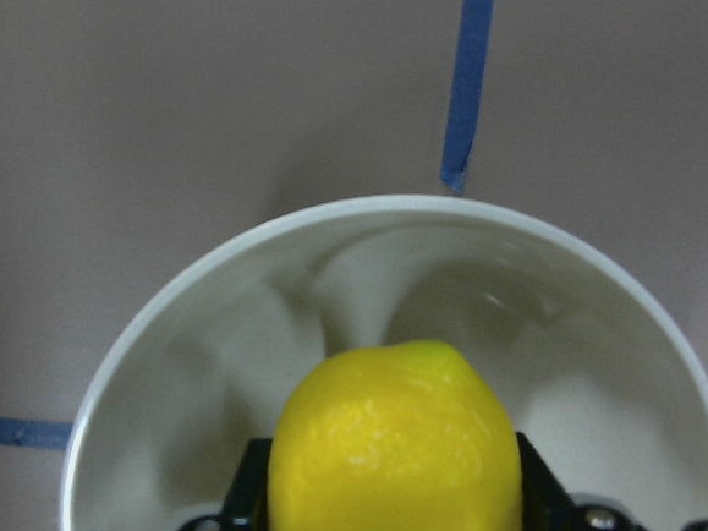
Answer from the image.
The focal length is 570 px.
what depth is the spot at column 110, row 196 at 18.6 cm
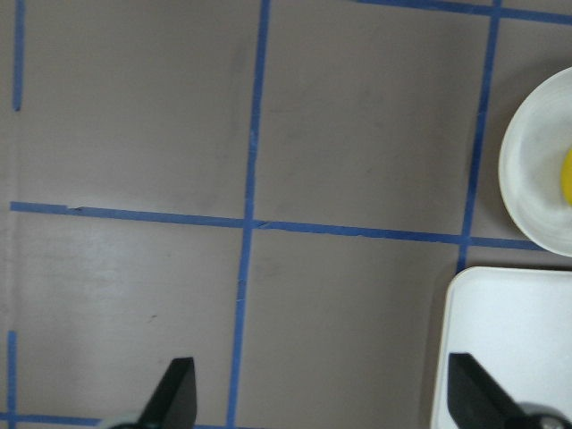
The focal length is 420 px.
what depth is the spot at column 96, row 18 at 41.6 cm
